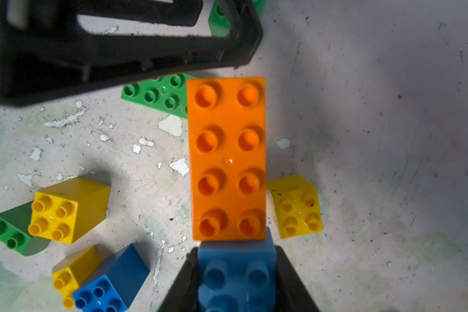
moving the yellow square brick near column 292, row 191 right: does that increase its distance from the gripper? Return a boolean.
=> true
Hey, how would you shift the orange oblong brick near column 226, row 102 so it ends up where the yellow square brick near column 292, row 191 is? Use the camera's left/right, up/down and forward/back. [centimeters]
=> 4.6 cm to the right / 4.8 cm down / 6.5 cm forward
Is the blue brick near column 237, row 264 at a smaller or larger distance from the camera than the yellow square brick near column 292, row 191? Say closer or farther.
=> closer
To get to the yellow square brick near column 292, row 191, does the blue brick near column 237, row 264 need to travel up or down in the frame?
=> up
